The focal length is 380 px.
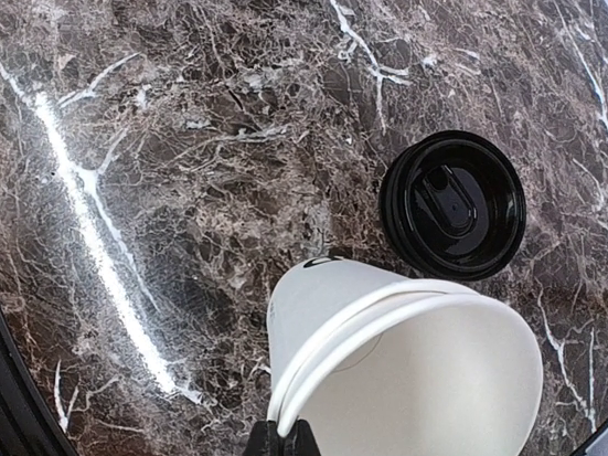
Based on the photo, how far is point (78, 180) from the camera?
22.7cm

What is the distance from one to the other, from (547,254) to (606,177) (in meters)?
0.118

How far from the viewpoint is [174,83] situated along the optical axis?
241 mm

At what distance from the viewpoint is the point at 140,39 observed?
240mm

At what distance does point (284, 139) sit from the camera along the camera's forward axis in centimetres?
24.8

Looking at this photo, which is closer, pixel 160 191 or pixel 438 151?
pixel 438 151

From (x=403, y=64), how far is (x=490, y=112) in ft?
0.263

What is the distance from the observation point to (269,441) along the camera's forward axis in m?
0.076

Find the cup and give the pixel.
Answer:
(377, 343)

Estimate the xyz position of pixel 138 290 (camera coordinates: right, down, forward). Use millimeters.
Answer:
(-108, 41, 228)

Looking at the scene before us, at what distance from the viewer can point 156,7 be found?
0.243 metres

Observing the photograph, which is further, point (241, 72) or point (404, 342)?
point (241, 72)

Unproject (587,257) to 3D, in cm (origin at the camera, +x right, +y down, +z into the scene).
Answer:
(25.7, 2.4, 27.6)

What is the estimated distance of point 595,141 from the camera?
28.7 cm

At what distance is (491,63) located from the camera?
0.275 meters

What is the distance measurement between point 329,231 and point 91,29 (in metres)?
0.241

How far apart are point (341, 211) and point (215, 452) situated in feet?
0.617

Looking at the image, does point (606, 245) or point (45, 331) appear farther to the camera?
point (606, 245)
